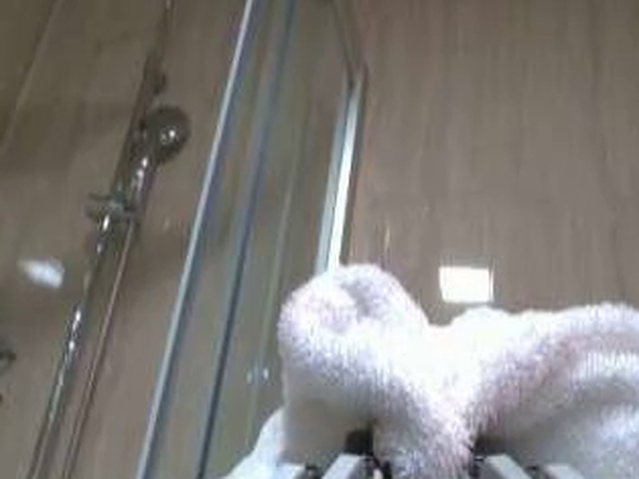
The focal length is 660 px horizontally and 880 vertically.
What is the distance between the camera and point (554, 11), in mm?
1447 millimetres
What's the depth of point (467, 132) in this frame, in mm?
1374 millimetres
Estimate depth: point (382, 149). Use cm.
140.3 centimetres
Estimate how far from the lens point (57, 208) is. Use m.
1.518 metres
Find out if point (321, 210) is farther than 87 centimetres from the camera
yes
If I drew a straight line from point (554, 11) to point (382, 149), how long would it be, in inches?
18.4 inches
